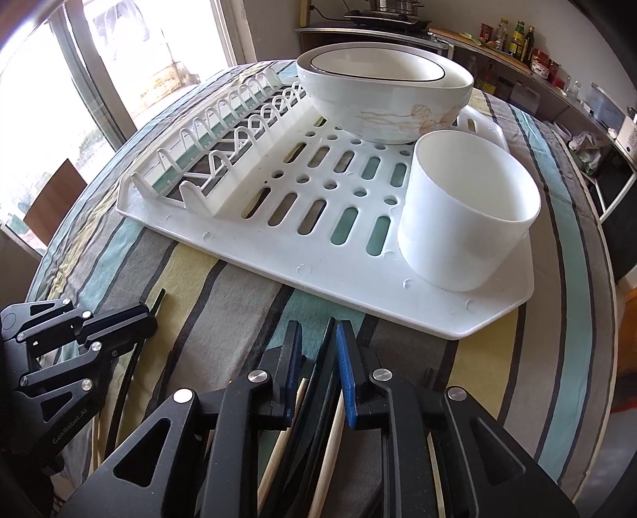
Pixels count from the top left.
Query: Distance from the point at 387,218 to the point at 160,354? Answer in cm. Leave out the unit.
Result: 17.7
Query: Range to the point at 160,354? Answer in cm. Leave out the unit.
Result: 13.2
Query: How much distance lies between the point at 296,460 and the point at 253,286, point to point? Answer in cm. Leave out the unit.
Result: 10.5
